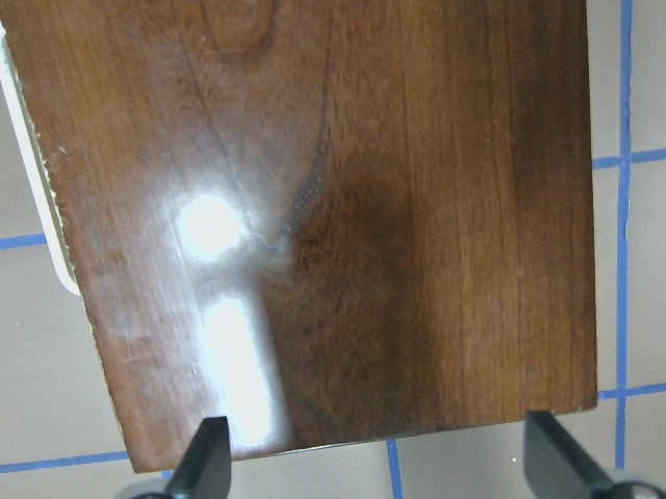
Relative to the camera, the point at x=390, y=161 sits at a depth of 0.245 meters.
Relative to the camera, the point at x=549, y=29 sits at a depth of 0.231 meters.
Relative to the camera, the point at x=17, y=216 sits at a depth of 0.449 meters.
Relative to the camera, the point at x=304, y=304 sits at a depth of 0.262 meters.
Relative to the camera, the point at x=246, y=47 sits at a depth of 0.231 meters.
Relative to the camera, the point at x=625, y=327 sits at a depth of 0.481 meters.
